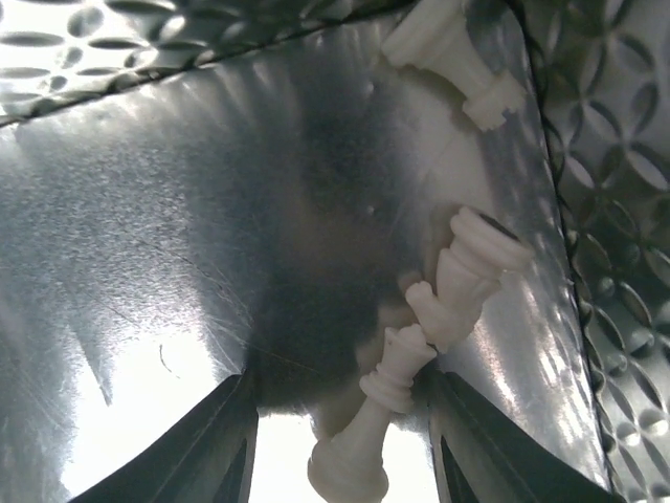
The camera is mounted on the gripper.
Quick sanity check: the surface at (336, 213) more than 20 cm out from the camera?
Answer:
No
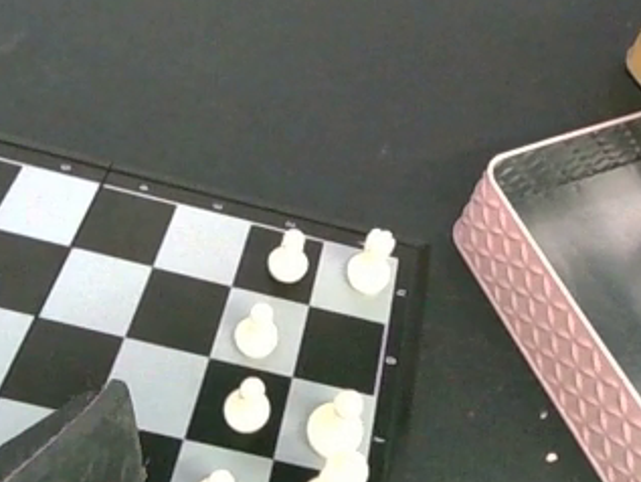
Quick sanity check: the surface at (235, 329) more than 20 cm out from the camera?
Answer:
Yes
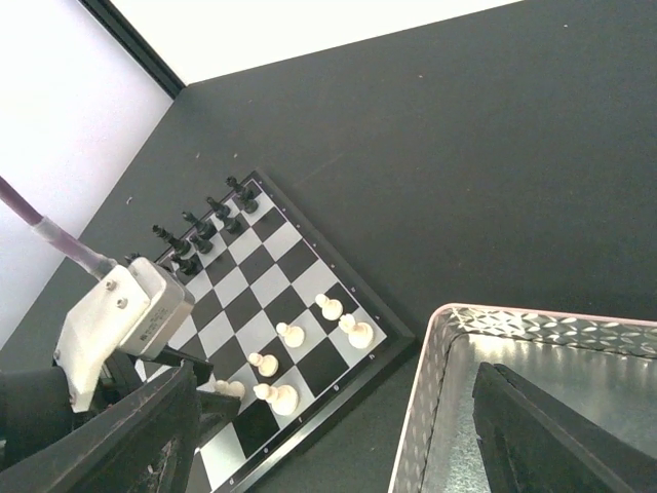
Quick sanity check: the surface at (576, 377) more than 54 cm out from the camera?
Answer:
No
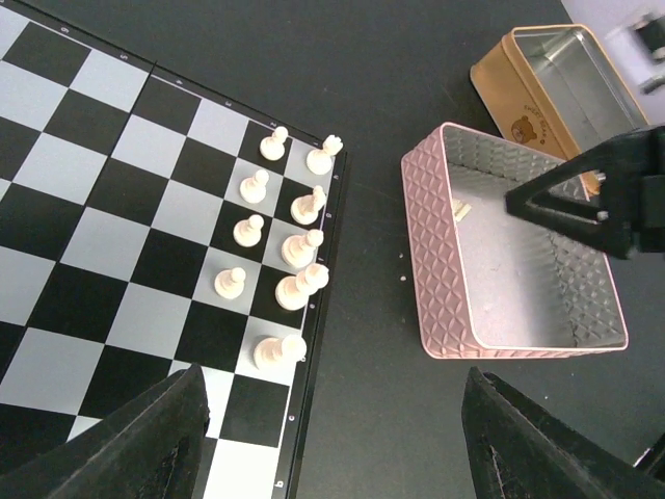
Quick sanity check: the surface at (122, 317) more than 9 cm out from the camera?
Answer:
Yes
